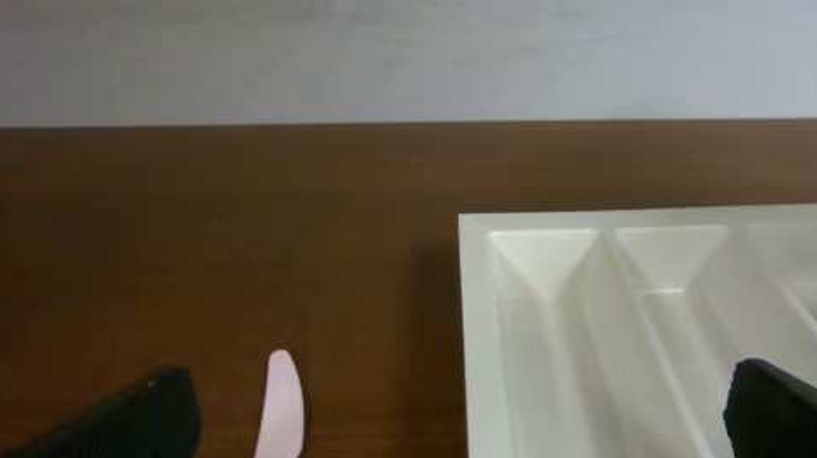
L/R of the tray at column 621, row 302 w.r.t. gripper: right
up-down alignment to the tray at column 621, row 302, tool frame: 121 millimeters down
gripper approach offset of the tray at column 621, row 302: 186 millimeters
